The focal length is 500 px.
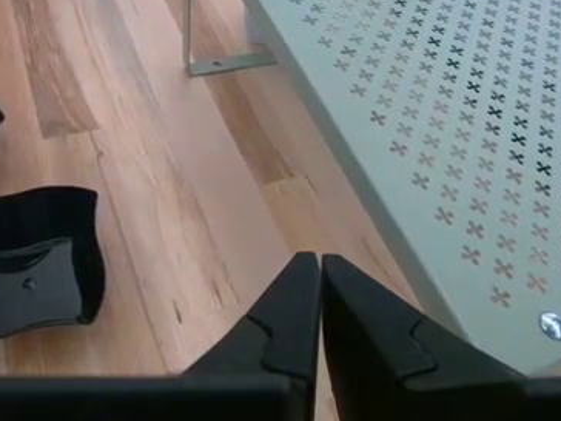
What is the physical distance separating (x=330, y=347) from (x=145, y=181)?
10.77 inches

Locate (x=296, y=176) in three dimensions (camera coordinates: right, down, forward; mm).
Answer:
(12, -25, 369)

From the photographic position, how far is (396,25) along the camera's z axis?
0.236 metres

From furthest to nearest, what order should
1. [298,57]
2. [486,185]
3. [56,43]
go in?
[56,43], [298,57], [486,185]

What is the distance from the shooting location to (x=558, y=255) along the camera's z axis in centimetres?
17.0

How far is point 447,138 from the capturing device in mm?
195

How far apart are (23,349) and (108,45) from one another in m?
0.260

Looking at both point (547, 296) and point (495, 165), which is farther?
point (495, 165)

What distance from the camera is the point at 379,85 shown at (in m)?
0.207

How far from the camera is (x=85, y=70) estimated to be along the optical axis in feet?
1.299

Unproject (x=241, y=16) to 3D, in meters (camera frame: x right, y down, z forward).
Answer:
(-0.037, -0.184, 0.467)

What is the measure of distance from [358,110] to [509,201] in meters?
0.065

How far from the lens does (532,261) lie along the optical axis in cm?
16.6

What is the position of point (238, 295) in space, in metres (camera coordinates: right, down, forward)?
(-0.026, 0.052, 0.308)

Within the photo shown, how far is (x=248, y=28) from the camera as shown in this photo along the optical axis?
1.479 feet

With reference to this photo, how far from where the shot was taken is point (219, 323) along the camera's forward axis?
0.974ft

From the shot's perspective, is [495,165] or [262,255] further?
[262,255]

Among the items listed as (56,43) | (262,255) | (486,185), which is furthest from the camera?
(56,43)

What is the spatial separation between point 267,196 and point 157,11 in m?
0.225

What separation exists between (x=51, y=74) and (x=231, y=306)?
0.780ft

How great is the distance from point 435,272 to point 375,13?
0.140m

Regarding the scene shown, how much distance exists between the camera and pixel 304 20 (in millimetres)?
226

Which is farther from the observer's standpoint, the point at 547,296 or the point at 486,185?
the point at 486,185
